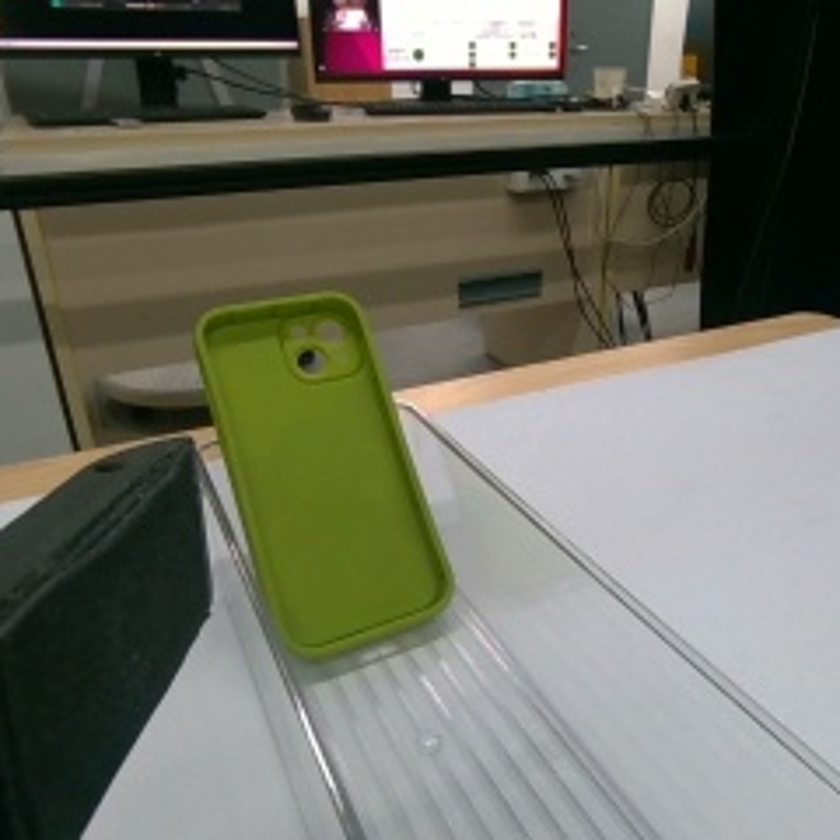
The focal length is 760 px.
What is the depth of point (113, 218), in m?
1.32
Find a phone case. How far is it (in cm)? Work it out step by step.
Location: (355, 579)
Edges: (259, 301), (376, 639)
Apparent span = sqrt((376 - 259)^2 + (639 - 301)^2) = 358 px
True span: about 15.3 cm
Distance = focal length * true span / apparent span = 760 * 15.3 / 358 = 32.5 cm
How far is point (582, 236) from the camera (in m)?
1.74
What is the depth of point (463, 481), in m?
0.31
